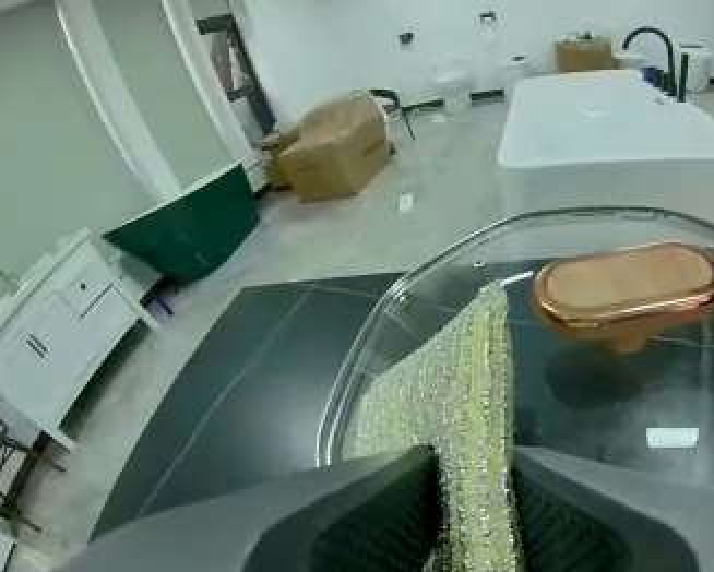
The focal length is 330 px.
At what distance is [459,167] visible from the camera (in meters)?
2.345

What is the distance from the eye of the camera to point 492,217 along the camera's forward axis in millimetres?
1658

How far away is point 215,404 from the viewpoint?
0.839 ft

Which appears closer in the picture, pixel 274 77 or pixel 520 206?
pixel 520 206

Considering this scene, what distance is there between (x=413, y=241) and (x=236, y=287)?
122.0 cm

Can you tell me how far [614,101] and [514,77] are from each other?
2.986 m

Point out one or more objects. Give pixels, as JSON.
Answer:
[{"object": "yellow-green glittery scrubbing sponge", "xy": [479, 439]}]

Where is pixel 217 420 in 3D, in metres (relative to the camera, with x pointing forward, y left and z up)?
(0.242, 0.107, -0.097)

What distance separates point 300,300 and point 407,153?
304.7 cm

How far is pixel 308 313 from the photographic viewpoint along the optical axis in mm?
290

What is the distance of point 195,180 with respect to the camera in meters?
3.161

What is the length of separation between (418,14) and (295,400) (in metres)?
5.139

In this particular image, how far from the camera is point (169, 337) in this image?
2.149 meters

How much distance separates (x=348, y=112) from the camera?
8.768 ft

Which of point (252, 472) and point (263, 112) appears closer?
point (252, 472)

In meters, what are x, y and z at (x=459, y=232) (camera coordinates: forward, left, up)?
(1.669, -0.528, 0.288)

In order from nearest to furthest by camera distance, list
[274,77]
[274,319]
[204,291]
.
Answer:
[274,319] < [204,291] < [274,77]

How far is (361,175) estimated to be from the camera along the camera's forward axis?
2.673m
